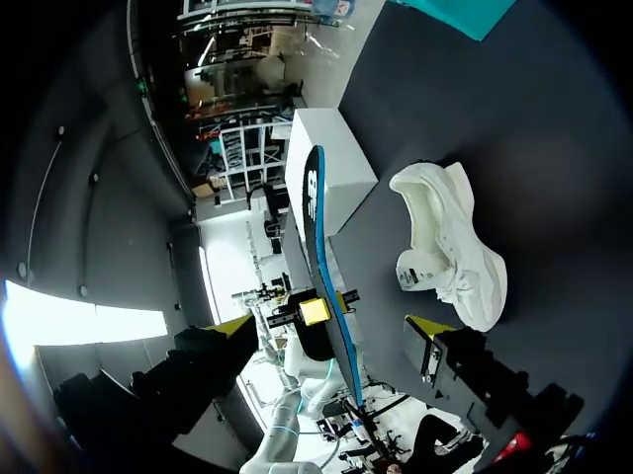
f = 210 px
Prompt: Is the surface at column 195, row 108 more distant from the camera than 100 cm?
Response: yes

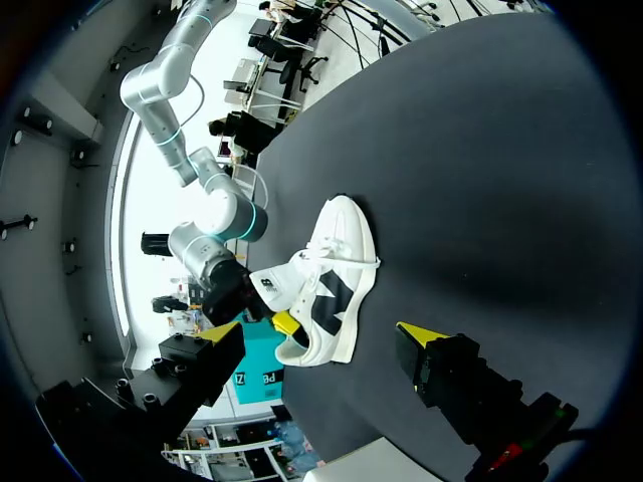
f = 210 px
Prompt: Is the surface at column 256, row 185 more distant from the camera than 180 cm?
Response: no

